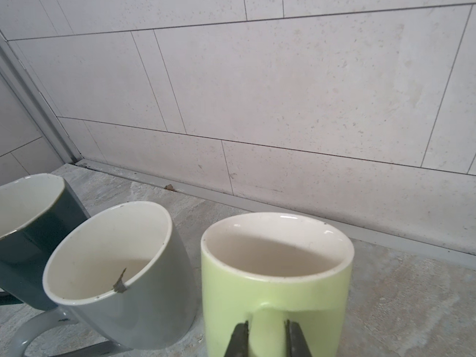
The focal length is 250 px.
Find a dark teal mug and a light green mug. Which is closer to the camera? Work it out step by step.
Dark teal mug: at (11, 245), depth ≈ 17.4 cm
Light green mug: at (287, 283), depth ≈ 9.8 cm
Comparison: 9.8 < 17.4
Answer: light green mug
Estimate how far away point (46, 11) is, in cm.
33.0
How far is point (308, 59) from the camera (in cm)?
22.8
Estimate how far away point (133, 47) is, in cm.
30.5
